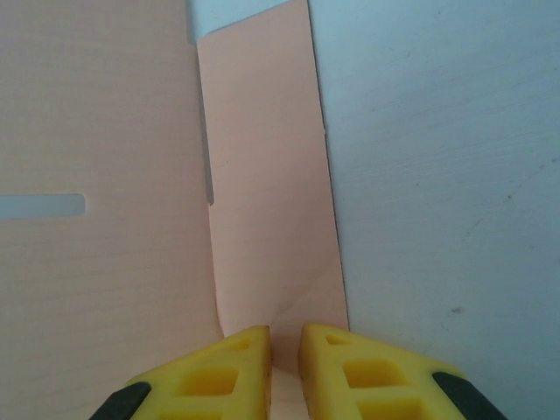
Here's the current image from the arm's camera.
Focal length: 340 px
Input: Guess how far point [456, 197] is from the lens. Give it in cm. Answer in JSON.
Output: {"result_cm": 7.1}
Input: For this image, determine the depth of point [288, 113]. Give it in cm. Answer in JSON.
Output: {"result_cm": 8.8}
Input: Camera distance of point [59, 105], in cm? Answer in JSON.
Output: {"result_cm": 8.6}
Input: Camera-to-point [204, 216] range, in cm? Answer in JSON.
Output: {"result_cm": 10.2}
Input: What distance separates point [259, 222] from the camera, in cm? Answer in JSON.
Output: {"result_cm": 9.4}
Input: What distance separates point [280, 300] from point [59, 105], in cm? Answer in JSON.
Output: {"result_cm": 7.6}
